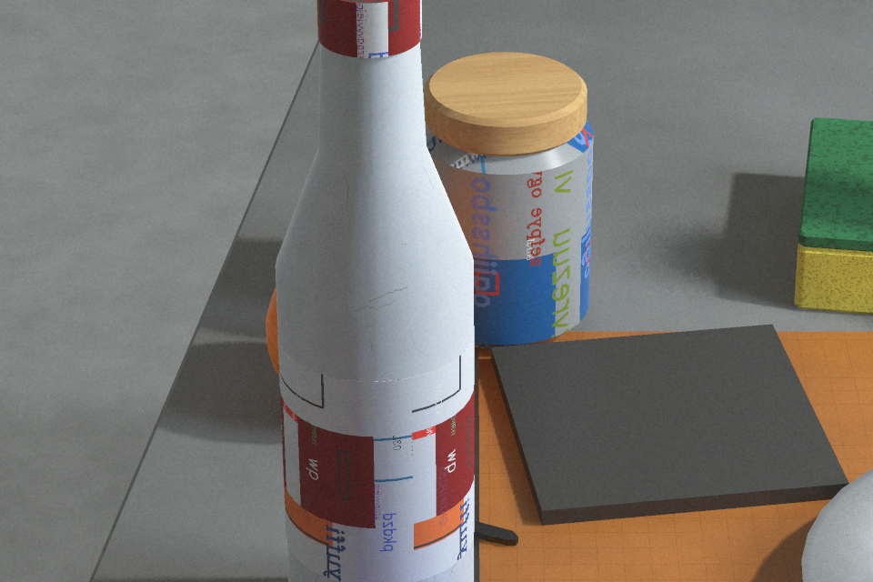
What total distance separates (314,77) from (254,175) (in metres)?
1.735

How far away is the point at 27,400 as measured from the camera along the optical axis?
8.624 ft

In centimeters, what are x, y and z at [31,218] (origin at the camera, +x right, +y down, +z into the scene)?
(-41.8, -7.5, 292.9)

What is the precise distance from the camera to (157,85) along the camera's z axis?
10.478 feet

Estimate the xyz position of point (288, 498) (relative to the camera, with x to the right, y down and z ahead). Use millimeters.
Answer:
(-46, 65, 887)

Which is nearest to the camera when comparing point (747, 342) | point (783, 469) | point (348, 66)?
point (348, 66)

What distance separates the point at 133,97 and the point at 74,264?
374 millimetres

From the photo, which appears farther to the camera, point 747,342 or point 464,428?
point 747,342

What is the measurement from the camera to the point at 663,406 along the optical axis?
1.027 metres

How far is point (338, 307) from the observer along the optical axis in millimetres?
832

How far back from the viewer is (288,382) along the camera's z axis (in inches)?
33.89

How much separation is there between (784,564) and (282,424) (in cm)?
18.8

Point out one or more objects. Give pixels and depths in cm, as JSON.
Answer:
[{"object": "tile", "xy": [664, 425], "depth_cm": 101.6}]

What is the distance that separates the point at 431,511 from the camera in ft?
2.860

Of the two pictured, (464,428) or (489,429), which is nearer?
(464,428)

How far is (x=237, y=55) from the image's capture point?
326.1 centimetres

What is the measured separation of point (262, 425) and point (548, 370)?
4.25 inches

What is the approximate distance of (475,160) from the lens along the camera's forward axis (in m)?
1.031
